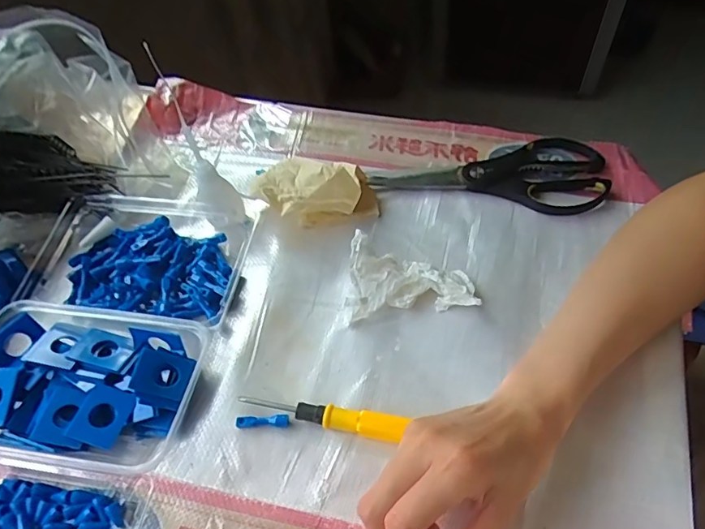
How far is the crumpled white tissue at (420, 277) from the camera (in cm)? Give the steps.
Edges: (347, 301), (481, 301)
Actual span ≈ 10.7 cm
Span in the image = 481 - 347 = 134 px
Focal length ≈ 490 px
Depth = focal length · actual span / span in the image = 490 · 10.7 / 134 = 39.1 cm
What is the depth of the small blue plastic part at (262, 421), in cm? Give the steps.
Edges: (235, 422), (290, 420)
Actual span ≈ 4.0 cm
Span in the image = √((290 - 235)² + (422 - 420)²) = 55 px
Depth = focal length · actual span / span in the image = 490 · 4.0 / 55 = 35.6 cm
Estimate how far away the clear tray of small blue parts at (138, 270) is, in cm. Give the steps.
Edges: (36, 255), (241, 280)
Actual span ≈ 17.7 cm
Span in the image = √((241 - 36)² + (280 - 255)²) = 207 px
Depth = focal length · actual span / span in the image = 490 · 17.7 / 207 = 41.9 cm
